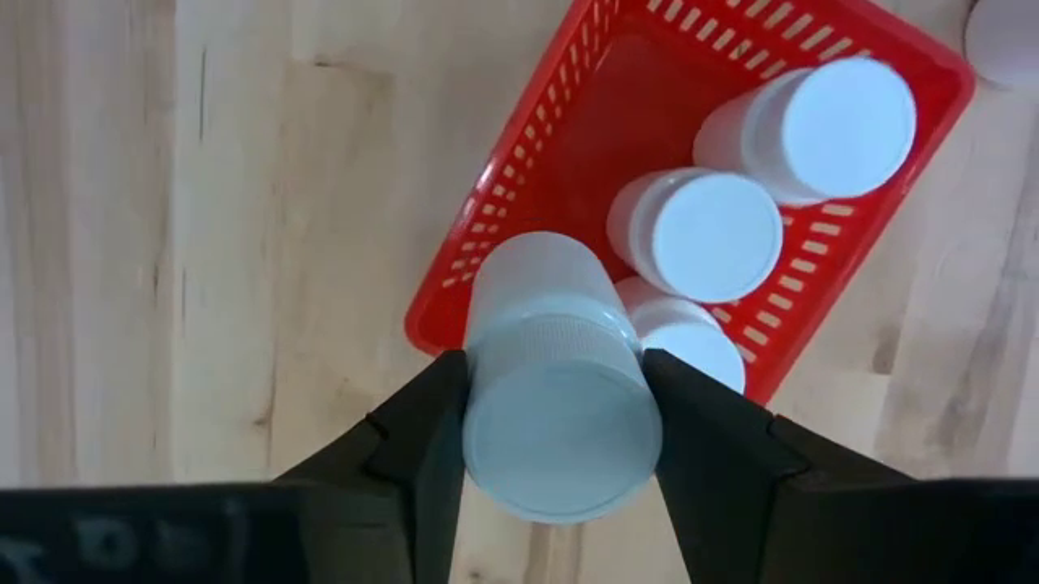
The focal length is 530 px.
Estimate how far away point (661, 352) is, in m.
0.104
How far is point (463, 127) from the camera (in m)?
0.211
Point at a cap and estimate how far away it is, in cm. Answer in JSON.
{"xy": [559, 438], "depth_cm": 9.0}
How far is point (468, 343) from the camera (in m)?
0.105
